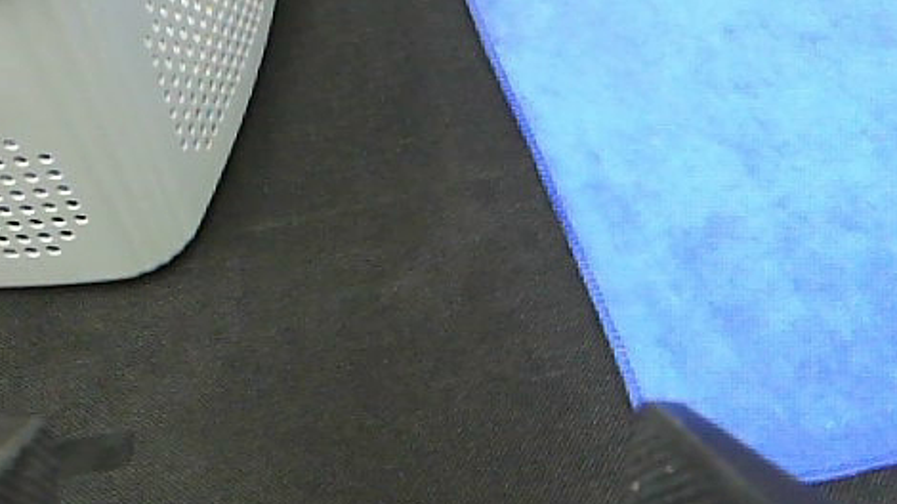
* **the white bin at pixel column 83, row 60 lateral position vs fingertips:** 9.0 cm to the left.
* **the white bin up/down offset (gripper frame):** 0.6 cm up.
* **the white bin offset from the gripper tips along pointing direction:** 25.4 cm.
